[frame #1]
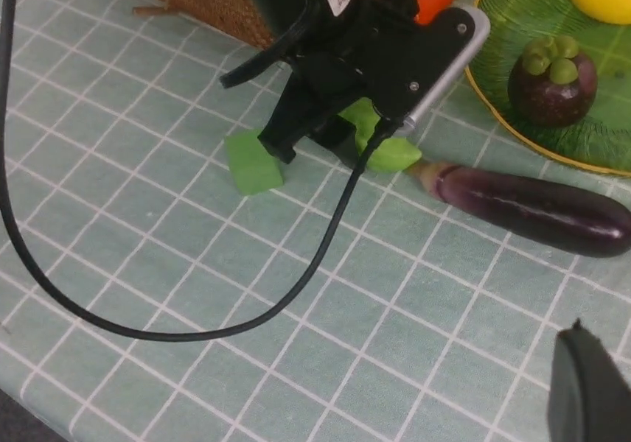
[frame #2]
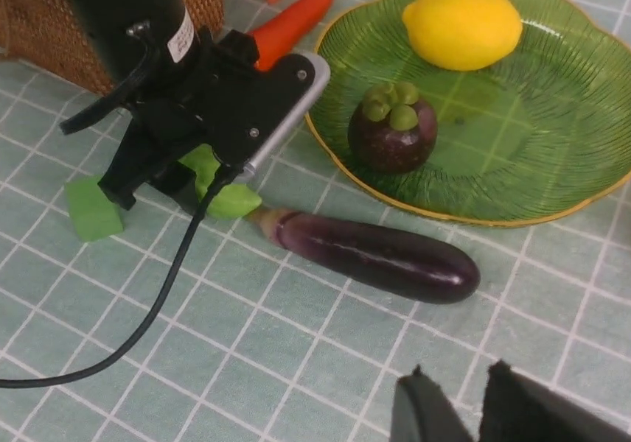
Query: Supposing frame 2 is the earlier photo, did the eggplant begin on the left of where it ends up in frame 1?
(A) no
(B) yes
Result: (B) yes
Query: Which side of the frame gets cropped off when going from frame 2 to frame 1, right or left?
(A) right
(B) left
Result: (A) right
